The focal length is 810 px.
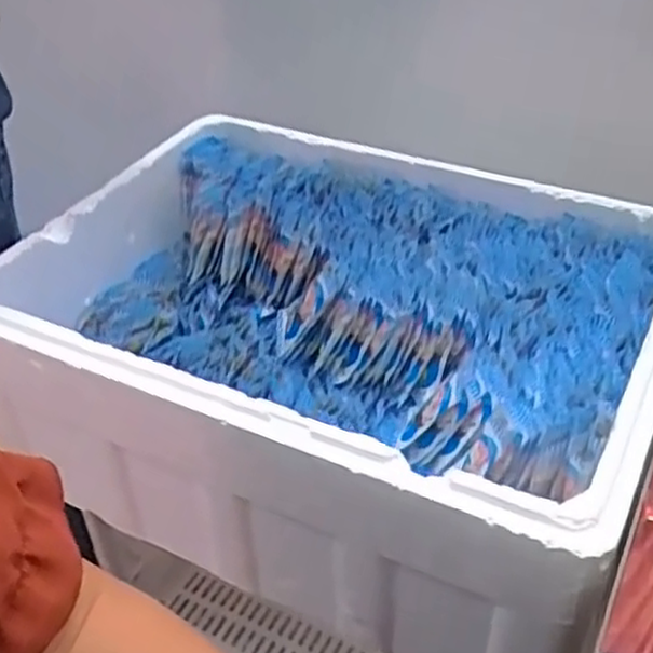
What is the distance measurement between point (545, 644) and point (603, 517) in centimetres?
11.6

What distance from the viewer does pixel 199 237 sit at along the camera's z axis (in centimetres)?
86.6

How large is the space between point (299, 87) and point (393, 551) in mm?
554

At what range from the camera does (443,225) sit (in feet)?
2.670

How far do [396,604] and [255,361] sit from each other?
0.289 m

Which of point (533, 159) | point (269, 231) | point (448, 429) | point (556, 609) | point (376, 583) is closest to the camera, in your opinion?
point (556, 609)

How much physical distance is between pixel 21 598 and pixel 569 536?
0.317 m

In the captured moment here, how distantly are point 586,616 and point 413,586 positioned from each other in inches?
4.87

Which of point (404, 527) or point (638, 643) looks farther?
point (404, 527)

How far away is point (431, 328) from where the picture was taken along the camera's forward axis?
704 mm

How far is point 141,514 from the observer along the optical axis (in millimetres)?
712

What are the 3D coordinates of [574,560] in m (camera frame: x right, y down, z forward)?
(0.150, 0.142, 0.484)

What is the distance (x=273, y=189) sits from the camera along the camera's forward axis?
88.9 centimetres

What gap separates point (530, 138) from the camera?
2.306 feet

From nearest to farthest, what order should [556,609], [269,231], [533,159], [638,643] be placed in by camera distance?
[638,643]
[556,609]
[533,159]
[269,231]

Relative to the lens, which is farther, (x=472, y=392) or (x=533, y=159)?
(x=533, y=159)

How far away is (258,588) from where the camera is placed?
682 mm

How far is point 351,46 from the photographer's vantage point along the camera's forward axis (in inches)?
29.93

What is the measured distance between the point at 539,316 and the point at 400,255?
0.516 ft

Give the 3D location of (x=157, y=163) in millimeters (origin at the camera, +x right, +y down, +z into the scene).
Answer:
(-180, -172, 861)

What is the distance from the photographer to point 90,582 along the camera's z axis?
1.182 feet

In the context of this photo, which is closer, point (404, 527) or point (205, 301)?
point (404, 527)

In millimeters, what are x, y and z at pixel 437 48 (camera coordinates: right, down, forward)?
(84, -211, 621)
